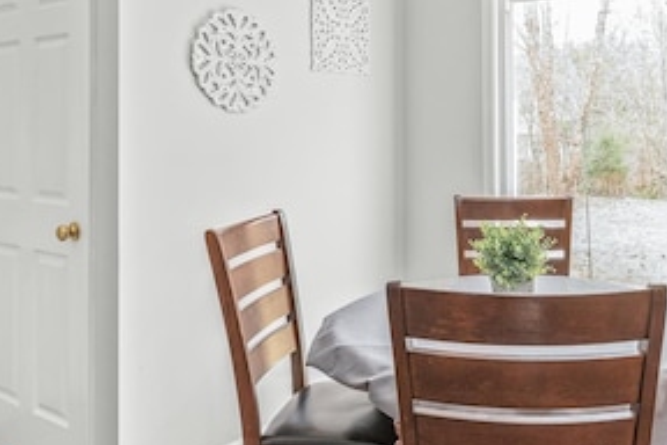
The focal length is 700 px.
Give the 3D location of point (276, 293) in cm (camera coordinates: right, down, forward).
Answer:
(-16, 21, 230)

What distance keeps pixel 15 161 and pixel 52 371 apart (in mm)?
784

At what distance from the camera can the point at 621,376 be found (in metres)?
1.22

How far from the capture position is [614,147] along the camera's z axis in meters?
2.88

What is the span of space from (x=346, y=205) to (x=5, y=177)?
4.36ft

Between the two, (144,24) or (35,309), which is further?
(35,309)

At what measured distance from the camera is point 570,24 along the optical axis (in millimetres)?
2973

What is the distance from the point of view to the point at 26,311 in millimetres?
2906

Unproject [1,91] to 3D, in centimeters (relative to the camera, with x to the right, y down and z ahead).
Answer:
(-123, -52, 290)

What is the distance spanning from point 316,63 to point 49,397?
159 centimetres

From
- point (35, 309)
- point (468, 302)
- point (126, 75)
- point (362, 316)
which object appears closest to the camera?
point (468, 302)

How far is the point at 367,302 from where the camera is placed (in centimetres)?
214

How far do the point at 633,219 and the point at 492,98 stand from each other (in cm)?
84

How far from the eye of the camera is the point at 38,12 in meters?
2.67

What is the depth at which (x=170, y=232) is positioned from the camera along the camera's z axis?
8.44 feet

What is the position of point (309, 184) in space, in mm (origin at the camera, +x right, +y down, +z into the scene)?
(-87, -174, 3063)

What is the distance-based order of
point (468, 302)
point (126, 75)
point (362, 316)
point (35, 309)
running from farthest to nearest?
point (35, 309) > point (126, 75) > point (362, 316) > point (468, 302)

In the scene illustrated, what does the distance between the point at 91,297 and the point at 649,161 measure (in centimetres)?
219

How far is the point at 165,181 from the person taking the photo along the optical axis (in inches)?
99.9

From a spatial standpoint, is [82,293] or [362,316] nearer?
[362,316]

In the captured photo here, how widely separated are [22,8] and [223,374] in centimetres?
155

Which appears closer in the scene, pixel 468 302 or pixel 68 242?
pixel 468 302

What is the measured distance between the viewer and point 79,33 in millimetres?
2479
